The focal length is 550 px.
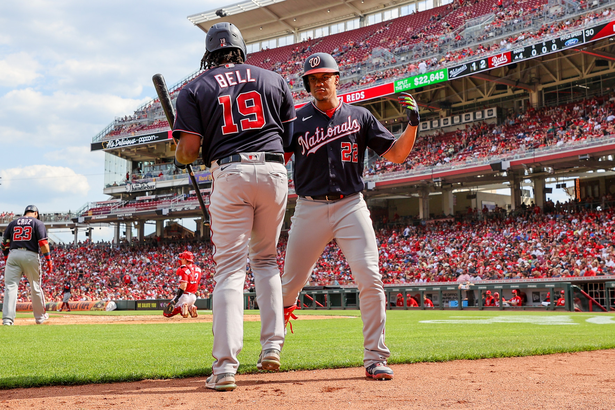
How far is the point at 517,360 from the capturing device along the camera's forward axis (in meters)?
4.55

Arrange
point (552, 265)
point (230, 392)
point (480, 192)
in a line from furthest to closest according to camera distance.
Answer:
point (480, 192)
point (552, 265)
point (230, 392)

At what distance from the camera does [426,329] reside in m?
8.41

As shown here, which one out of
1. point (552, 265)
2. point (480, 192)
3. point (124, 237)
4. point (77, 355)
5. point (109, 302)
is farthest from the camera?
point (124, 237)

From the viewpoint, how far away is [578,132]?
25.8 metres

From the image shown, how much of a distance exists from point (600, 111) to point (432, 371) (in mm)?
26531

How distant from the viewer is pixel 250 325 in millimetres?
9641

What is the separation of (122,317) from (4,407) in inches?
543

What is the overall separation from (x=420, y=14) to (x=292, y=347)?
1525 inches

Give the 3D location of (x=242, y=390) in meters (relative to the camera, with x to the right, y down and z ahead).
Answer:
(-0.38, 1.08, 3.22)

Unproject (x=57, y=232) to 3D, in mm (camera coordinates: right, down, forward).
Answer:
(-21791, 2416, 48281)

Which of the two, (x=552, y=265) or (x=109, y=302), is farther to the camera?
(x=109, y=302)

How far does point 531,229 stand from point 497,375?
2222cm

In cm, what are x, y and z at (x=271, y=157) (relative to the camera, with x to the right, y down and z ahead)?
(-23, -30, 351)

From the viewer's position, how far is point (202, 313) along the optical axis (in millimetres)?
17031

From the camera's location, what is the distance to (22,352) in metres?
5.23

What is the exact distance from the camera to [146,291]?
32.1 meters

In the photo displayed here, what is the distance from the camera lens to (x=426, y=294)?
20.7m

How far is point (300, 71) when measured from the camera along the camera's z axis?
4012 cm

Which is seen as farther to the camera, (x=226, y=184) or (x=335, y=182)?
(x=335, y=182)

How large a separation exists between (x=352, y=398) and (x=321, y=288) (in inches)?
830

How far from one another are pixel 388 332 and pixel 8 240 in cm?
672
